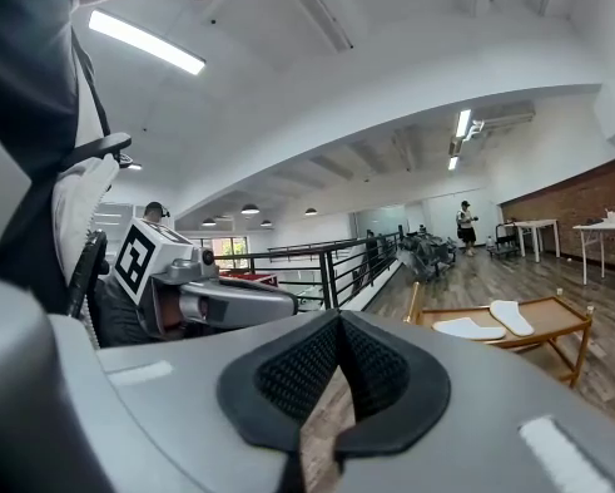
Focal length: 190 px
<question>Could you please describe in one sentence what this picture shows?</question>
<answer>It is a wide-angle view past a grey gripper with black fingertips, showing a bright indoor space with a wooden floor, white ceiling, black railing, some furniture and a person standing in the background.</answer>
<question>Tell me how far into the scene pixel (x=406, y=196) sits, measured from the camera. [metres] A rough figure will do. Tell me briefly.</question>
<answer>Looks like 4.9 m.</answer>
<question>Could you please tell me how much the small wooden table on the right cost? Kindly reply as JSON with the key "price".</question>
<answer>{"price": "I'm sorry, but the price can't be told from the photo."}</answer>
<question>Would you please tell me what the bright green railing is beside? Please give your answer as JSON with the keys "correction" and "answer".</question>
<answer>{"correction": "The railing is black, not bright green.", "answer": "The black railing runs beside the wood-look floor."}</answer>
